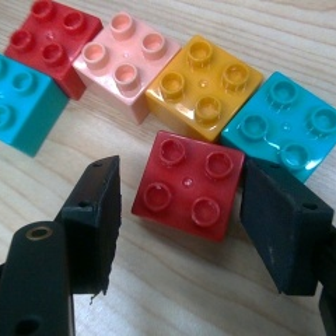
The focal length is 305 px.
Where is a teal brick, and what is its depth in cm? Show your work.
Position in the image: (286, 126)
Endpoints: (245, 104), (326, 156)
Size in pixels = sqrt((326 - 245)^2 + (156 - 104)^2) = 96 px
Actual size: about 3.2 cm
Depth = focal length * actual size / size in pixels = 305 * 3.2 / 96 = 10.2 cm
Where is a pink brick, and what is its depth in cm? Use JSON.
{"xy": [127, 59], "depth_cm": 11.8}
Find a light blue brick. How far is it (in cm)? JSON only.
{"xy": [6, 101], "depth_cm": 12.1}
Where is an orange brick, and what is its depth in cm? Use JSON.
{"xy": [205, 84], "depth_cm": 11.1}
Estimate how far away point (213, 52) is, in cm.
11.2
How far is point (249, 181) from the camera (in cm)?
10.0
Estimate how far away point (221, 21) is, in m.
0.14
